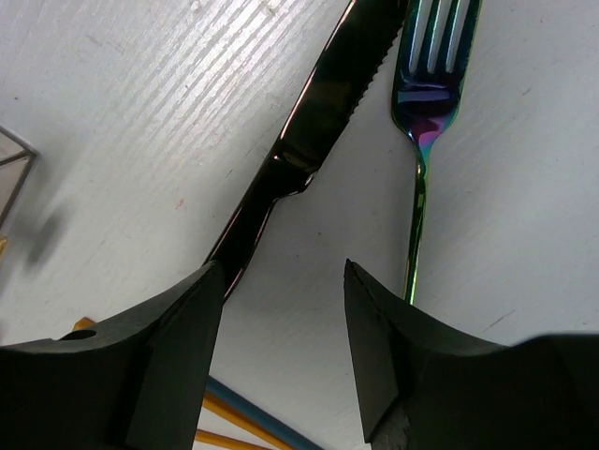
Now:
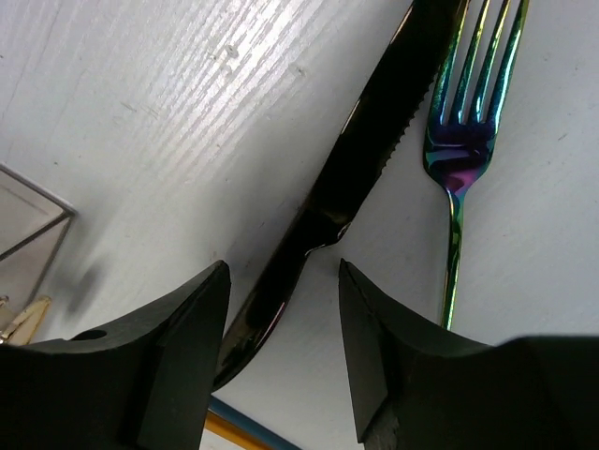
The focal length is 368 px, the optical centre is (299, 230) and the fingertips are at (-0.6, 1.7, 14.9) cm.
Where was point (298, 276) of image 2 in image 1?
[263, 227]
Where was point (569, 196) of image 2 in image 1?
[531, 154]
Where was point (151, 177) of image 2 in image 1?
[116, 118]
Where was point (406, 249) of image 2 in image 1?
[372, 204]
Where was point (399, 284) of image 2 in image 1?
[364, 241]
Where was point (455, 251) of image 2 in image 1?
[419, 215]
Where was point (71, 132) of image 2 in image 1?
[33, 65]
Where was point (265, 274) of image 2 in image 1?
[231, 225]
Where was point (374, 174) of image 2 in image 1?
[342, 123]
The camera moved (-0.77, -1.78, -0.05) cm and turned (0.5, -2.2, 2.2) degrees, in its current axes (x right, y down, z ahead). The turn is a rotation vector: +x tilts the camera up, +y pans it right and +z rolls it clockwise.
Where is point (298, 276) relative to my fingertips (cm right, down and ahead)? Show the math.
Same point in image 1: (263, 227)
Lens distortion: small
With the camera's turn undone = (263, 227) rotated by (-0.5, 2.2, -2.2) degrees = (277, 231)
Parallax in y = 231 - 276 = -45 px
Pixels from centre = 231 - 230 = 1 px
Depth = (focal length * move down - pixels from centre * move ahead) / parallax = (368 * (-1.78) - 1 * (-0.05)) / (-45) = (-655.04 - (-0.05)) / (-45) = -654.99 / (-45) = 14.6 cm
Right of the camera = (x - centre x) * depth / focal length = (298 - 299) * 14.6 / 368 = 0.0 cm
Down from the camera = (y - centre y) * depth / focal length = (276 - 230) * 14.6 / 368 = 1.8 cm
From the fingertips = (right, down, depth) - fingertips = (0.0, 1.8, 14.6) - (-0.6, 1.7, 14.9) = (0.6, 0.1, -0.3) cm
Between the fingers? yes
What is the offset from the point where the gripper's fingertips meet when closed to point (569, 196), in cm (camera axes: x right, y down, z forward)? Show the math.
Same point in image 1: (531, 154)
Lens distortion: small
With the camera's turn undone = (531, 154) rotated by (-0.5, 2.2, -2.2) degrees = (548, 146)
Parallax in y = 146 - 196 = -50 px
Pixels from centre = 146 - 230 = -84 px
Depth = (focal length * move down - pixels from centre * move ahead) / parallax = (368 * (-1.78) - (-84) * (-0.05)) / (-50) = (-655.04 - 4.2) / (-50) = -659.24 / (-50) = 13.2 cm
Right of the camera = (x - centre x) * depth / focal length = (569 - 299) * 13.2 / 368 = 9.7 cm
Down from the camera = (y - centre y) * depth / focal length = (196 - 230) * 13.2 / 368 = -1.2 cm
From the fingertips = (right, down, depth) - fingertips = (9.7, -1.2, 13.2) - (-0.6, 1.7, 14.9) = (10.3, -2.9, -1.7) cm
Between the fingers? no
